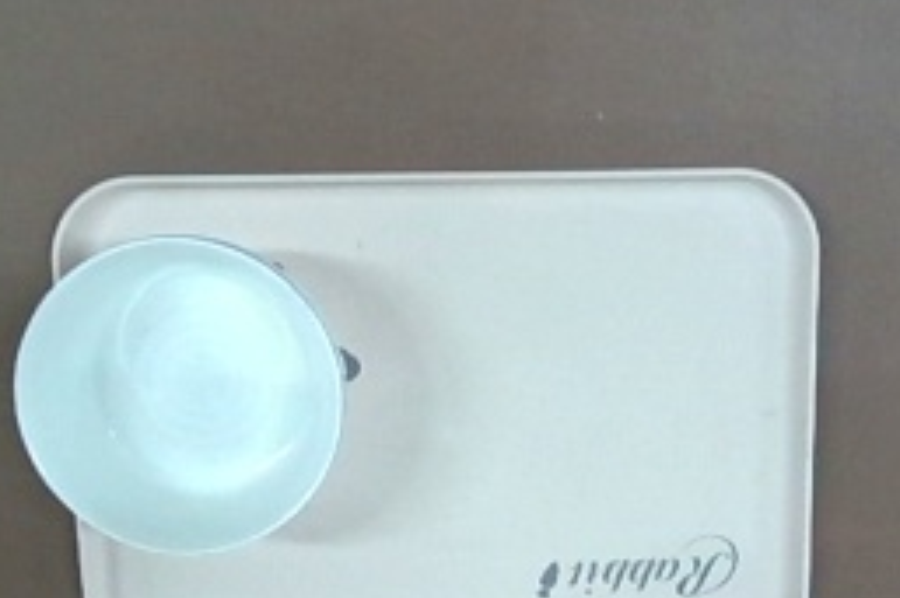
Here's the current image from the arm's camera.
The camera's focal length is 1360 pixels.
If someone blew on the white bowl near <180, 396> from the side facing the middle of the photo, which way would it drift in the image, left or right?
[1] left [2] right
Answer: [1] left
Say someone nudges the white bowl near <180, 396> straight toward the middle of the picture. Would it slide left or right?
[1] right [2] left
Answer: [1] right
